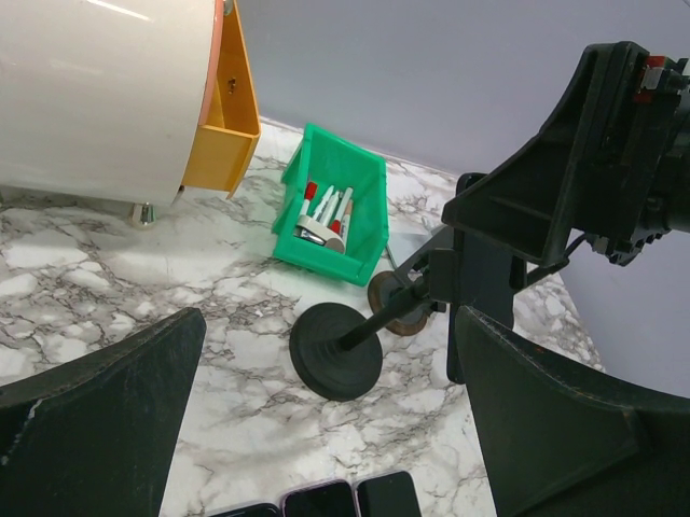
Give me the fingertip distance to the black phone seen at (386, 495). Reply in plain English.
Right now, the black phone seen at (386, 495) is 0.334 metres from the gripper tips.
